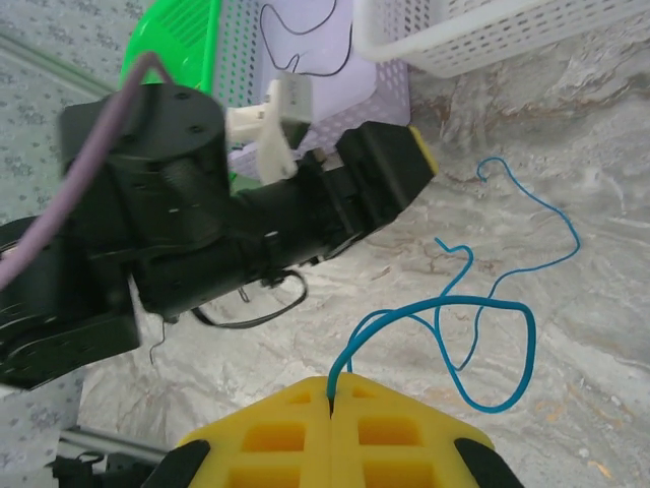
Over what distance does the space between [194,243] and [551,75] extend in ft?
1.067

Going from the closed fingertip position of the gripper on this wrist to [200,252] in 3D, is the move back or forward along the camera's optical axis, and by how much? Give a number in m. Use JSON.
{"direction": "forward", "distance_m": 0.120}

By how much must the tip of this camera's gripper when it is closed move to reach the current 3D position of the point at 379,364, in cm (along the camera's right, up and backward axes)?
(4.8, -7.7, -27.8)

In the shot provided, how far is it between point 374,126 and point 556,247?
0.176 metres

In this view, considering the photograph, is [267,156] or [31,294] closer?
[31,294]

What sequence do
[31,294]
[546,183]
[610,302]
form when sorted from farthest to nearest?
1. [546,183]
2. [610,302]
3. [31,294]

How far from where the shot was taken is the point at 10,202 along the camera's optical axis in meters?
0.742

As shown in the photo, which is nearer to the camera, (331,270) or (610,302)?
(610,302)

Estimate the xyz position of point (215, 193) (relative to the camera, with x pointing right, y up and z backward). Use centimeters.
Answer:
(-4.8, 2.2, -17.3)

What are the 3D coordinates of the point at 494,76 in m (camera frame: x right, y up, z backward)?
(0.156, 0.156, -0.366)

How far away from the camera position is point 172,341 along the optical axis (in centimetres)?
58.5

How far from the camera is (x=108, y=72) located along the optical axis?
0.873m

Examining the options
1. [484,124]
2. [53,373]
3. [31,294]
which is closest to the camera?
[31,294]

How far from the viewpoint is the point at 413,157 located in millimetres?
249

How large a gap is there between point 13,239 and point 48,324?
54mm

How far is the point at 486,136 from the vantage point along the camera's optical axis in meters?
0.357

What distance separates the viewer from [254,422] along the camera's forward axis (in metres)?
0.071

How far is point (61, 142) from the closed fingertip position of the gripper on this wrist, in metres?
0.140

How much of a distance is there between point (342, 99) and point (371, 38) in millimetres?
144

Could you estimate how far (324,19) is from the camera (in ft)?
1.746

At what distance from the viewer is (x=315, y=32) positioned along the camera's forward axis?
53.9 cm

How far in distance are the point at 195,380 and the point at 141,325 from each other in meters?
0.181

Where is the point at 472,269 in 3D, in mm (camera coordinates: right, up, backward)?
(125, -22, -338)

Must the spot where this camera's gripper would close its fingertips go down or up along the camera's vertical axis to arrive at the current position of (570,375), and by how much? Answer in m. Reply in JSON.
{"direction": "down", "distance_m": 0.057}

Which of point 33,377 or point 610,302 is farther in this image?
point 610,302

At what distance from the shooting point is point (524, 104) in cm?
34.3

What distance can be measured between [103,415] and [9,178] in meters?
0.480
